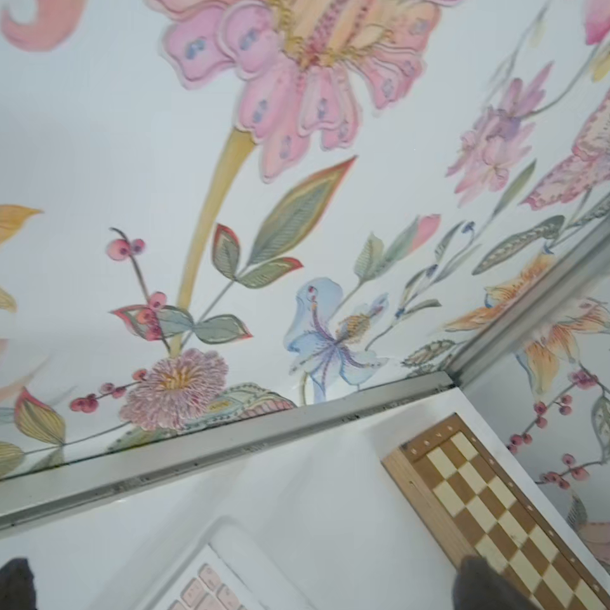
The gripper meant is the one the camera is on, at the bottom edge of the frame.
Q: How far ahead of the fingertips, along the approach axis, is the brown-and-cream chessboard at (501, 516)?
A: 0.225 m
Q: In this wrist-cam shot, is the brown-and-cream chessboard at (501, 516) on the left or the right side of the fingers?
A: Right
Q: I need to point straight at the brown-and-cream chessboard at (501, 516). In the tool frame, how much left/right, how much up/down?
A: Right 0.239 m and down 0.230 m
